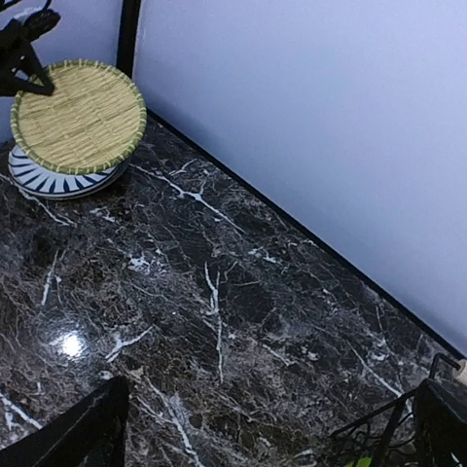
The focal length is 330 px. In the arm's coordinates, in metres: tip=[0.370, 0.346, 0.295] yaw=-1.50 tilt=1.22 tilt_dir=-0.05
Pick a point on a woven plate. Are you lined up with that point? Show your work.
Woven plate: pixel (82, 130)
Where the gripper would land if it went straight down: (187, 457)
Error right in the picture ≈ -0.200 m
Error up in the picture ≈ 0.303 m
Picture right, in the arm's axes = (cos(yaw), sin(yaw)) = (cos(-1.50), sin(-1.50)) = (0.071, -0.997)
Picture up, in the arm's axes = (-sin(yaw), cos(yaw)) = (0.997, 0.071)
Move = error right × picture right + error up × picture up = -0.200 × (0.071, -0.997) + 0.303 × (0.997, 0.071) = (0.288, 0.221) m
New position = tip + move = (0.370, 0.346) + (0.288, 0.221) = (0.658, 0.567) m
Length of the move = √(0.288² + 0.221²) = 0.363 m
Lined up (within 0.02 m)? 0.363 ≥ 0.02, so no
